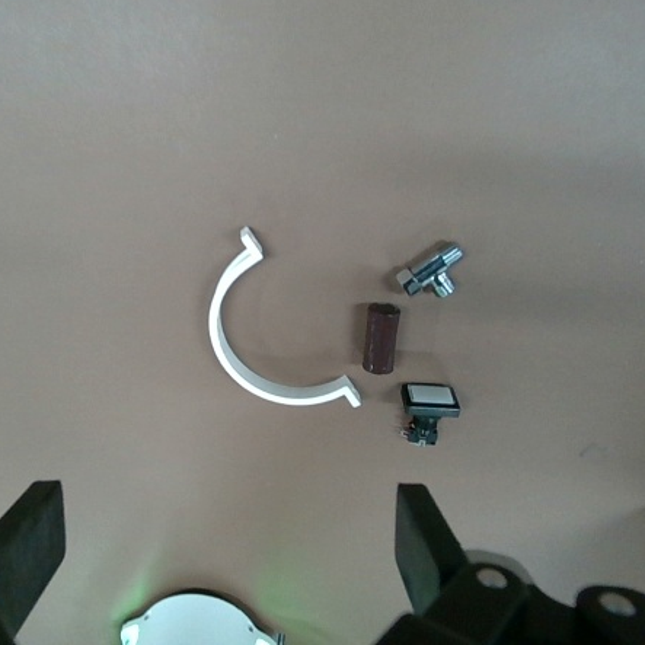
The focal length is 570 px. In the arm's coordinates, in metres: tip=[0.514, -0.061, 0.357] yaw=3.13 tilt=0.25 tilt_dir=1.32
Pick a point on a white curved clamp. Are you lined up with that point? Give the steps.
White curved clamp: pixel (255, 383)
Going straight down, the gripper lands at: (276, 239)
Gap right in the picture ~ -0.022 m
Gap up in the picture ~ -0.139 m
Picture right, in the arm's axes = (cos(yaw), sin(yaw)) = (cos(3.13), sin(3.13)) = (-1.000, 0.012)
Picture up, in the arm's axes = (-sin(yaw), cos(yaw)) = (-0.012, -1.000)
Move = gap right * picture right + gap up * picture up = -0.022 * (-1.000, 0.012) + (-0.139) * (-0.012, -1.000) = (0.024, 0.139) m
Target = tip + move = (0.514, -0.061) + (0.024, 0.139) = (0.538, 0.078) m
Length of the move = sqrt(0.024**2 + 0.139**2) = 0.141 m
Lined up (within 0.02 m)? 0.141 >= 0.02, so no
